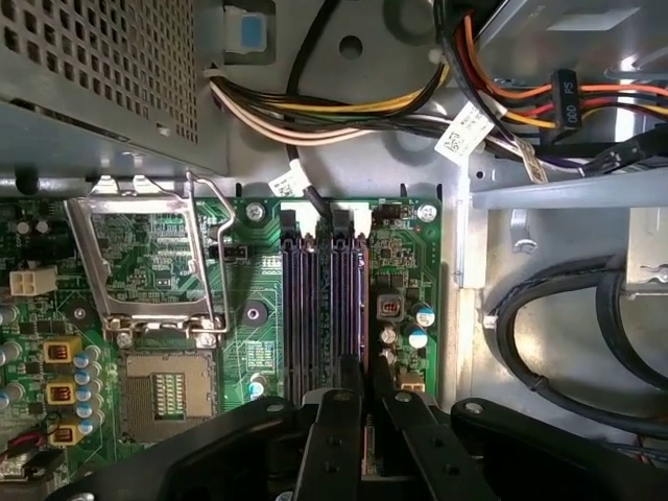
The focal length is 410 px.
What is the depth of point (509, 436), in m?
0.097
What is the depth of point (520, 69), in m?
0.148
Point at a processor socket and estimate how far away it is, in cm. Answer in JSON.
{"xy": [168, 387], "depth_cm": 17.9}
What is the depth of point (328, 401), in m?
0.116
